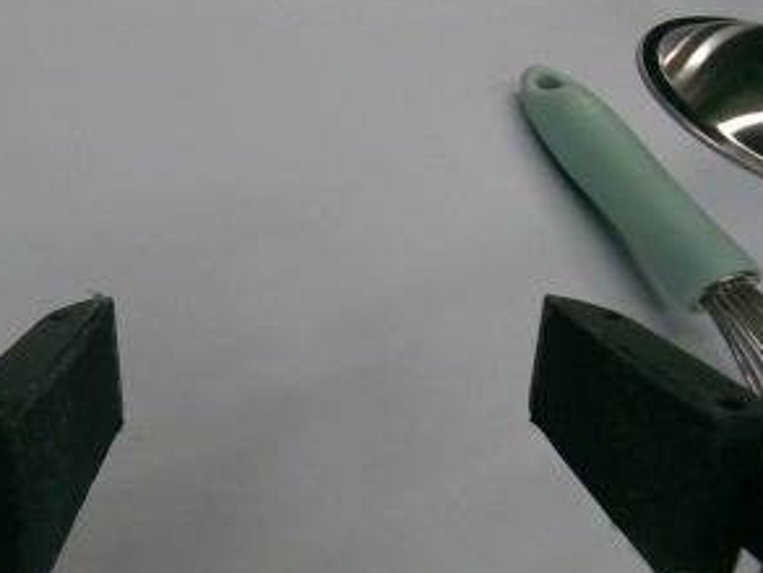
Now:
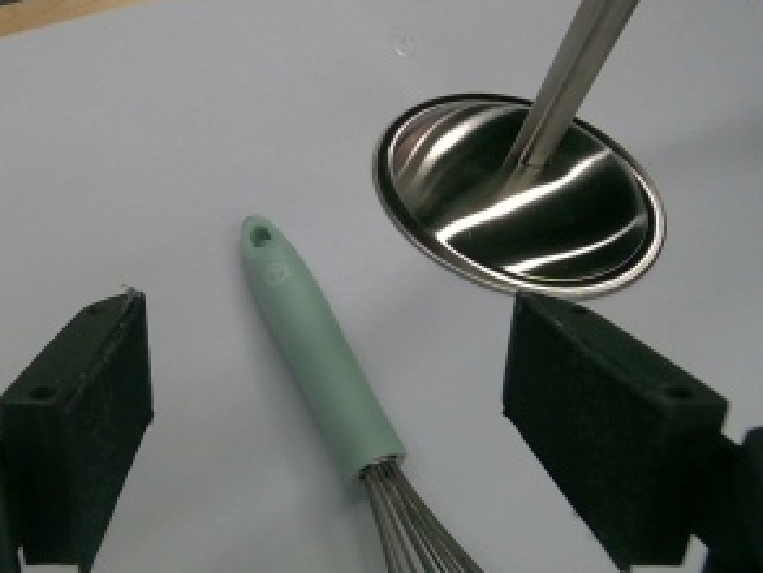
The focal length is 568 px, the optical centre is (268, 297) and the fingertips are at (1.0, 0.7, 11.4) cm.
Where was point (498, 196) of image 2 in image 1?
out of view
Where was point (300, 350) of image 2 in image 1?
[611, 177]
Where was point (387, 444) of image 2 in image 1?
[735, 261]
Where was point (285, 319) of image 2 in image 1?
[587, 147]
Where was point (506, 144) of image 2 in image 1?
out of view
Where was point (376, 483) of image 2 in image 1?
[724, 309]
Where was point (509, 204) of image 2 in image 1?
out of view
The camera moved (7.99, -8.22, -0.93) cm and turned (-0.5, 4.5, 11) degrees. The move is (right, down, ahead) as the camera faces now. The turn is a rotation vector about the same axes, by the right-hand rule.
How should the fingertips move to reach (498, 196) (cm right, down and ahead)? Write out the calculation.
Same point in image 1: out of view, so can't triangulate
Estimated depth: about 27.6 cm
Right of the camera = (x - centre x) * depth / focal length = (498 - 268) * 27.6 / 568 = 11.2 cm
Down from the camera = (y - centre y) * depth / focal length = (196 - 297) * 27.6 / 568 = -4.9 cm
Offset = (right, down, depth) - fingertips = (11.2, -4.9, 27.6) - (1.0, 0.7, 11.4) = (10.2, -5.6, 16.2) cm
Between the fingers? no
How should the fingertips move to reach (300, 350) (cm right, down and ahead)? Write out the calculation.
Same point in image 1: (611, 177)
Lens distortion: small
Without the rotation = (611, 177) rotated by (0.5, -4.5, -11) degrees = (526, 120)
Disparity in y = 120 - 350 = -230 px
Pixels from centre = 120 - 297 = -177 px
Depth = (focal length * move down - pixels from centre * move ahead) / disparity = (568 * (-8.22) - (-177) * (-0.93)) / (-230) = (-4668.96 - 164.61) / (-230) = -4833.57 / (-230) = 21.0 cm
Right of the camera = (x - centre x) * depth / focal length = (300 - 268) * 21.0 / 568 = 1.2 cm
Down from the camera = (y - centre y) * depth / focal length = (350 - 297) * 21.0 / 568 = 2.0 cm
Offset = (right, down, depth) - fingertips = (1.2, 2.0, 21.0) - (1.0, 0.7, 11.4) = (0.2, 1.3, 9.6) cm
Between the fingers? no
